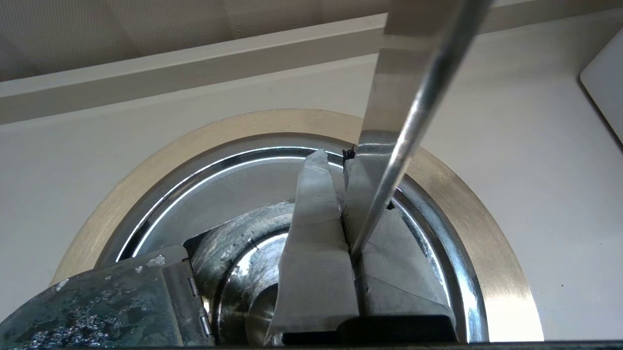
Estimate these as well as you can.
[request] Give me the depth of point (502, 73). [meters] Round it.
[reply] 0.29
[request] what is distance of point (538, 100) to the camera
[meters] Round it.
[reply] 0.27
[request] I'm checking: point (538, 269) further than 0.09 m from the camera?
[reply] Yes.
[request] Is point (567, 39) more remote from the camera than point (28, 211)?
[reply] Yes.
[request] How much distance lies between point (566, 158) and point (28, 211), point to point in meters? Round it.
[reply] 0.42
[request] Tell me the distance between the camera and point (566, 158). [meters] Round it.
[reply] 0.25
[request] How far back from the lens is point (181, 274) in meters? Round it.
[reply] 0.16
